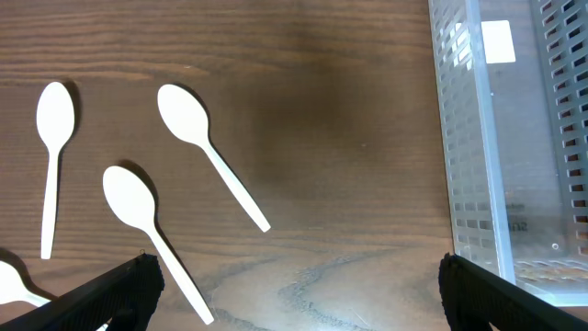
### If the gripper stays where it is, which is closer to its fingertips, the white spoon near (182, 111) or the white plastic utensil near (56, 118)?
white spoon

### Does the translucent perforated plastic basket near (511, 42) lie more than 20 centimeters away from the gripper's fingertips in a direct line?
yes

